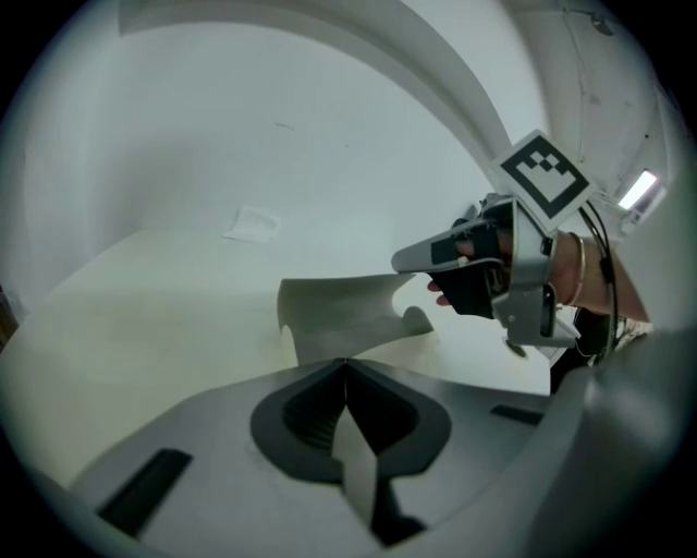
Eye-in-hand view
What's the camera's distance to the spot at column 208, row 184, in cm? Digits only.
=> 28.4
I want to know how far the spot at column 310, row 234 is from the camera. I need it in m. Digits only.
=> 0.468
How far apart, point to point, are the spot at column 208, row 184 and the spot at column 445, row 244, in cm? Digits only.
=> 48.0
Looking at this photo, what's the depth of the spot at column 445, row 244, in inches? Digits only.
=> 4.9
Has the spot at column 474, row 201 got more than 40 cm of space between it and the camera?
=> yes
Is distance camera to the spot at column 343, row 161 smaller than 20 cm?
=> no
